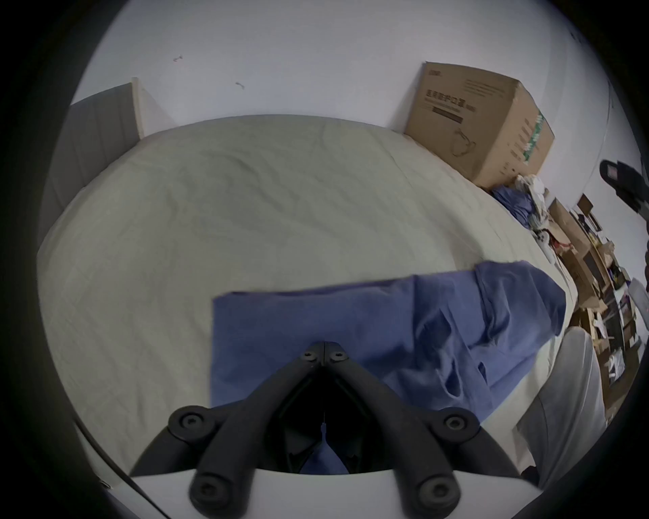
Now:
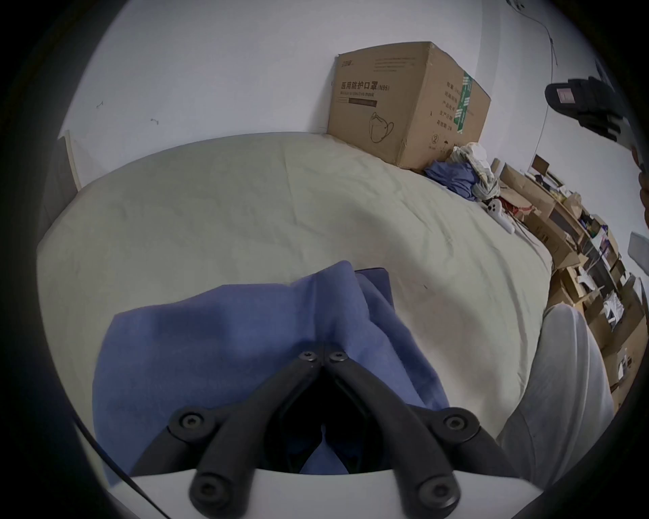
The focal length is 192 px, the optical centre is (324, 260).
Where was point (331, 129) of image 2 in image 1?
[410, 130]
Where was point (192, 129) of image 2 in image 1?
[278, 101]
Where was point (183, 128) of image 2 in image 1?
[268, 98]
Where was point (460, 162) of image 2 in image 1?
[523, 191]
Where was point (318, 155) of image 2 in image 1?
[414, 158]
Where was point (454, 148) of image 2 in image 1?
[519, 177]
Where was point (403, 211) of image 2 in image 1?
[487, 227]
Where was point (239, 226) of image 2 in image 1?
[391, 211]
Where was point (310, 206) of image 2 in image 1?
[433, 207]
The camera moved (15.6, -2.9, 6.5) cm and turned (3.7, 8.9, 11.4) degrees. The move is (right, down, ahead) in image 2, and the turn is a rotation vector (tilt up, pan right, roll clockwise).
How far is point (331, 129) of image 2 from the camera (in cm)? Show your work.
Match in image 1: (410, 130)
Lens distortion: too large to triangulate
Depth ~ 90.0 cm
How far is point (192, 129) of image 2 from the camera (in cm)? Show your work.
Match in image 1: (278, 101)
Lens distortion: too large to triangulate
Depth ~ 63.5 cm
